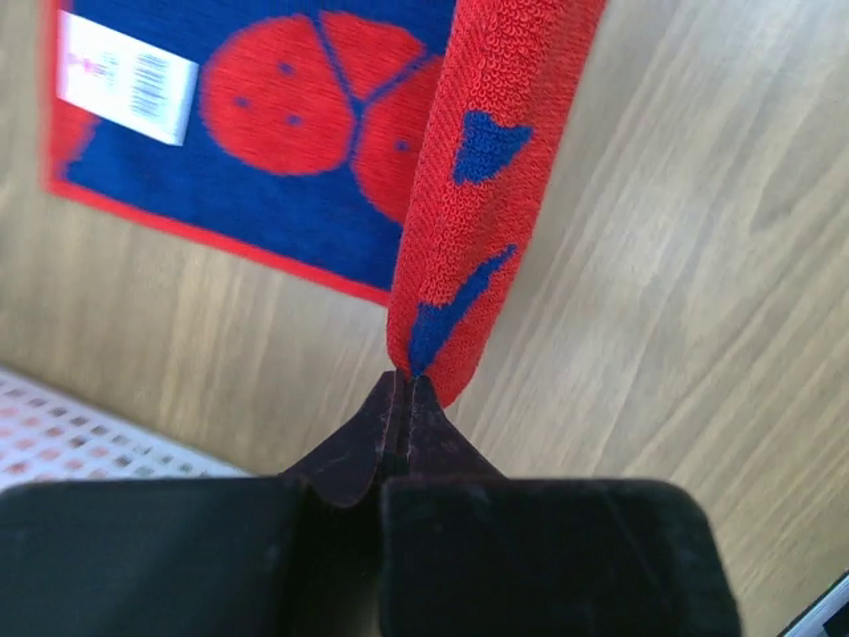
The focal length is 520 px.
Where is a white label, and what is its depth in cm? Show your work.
Position in the image: (130, 82)
Edges: (60, 54), (189, 106)
Apparent size = √((189 - 60)² + (106 - 54)²) = 139 px
Actual size ≈ 5.3 cm
Depth = focal length · actual size / apparent size = 520 · 5.3 / 139 = 19.8 cm
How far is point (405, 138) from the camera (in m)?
0.178
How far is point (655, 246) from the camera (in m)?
0.178
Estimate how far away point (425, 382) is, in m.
0.133
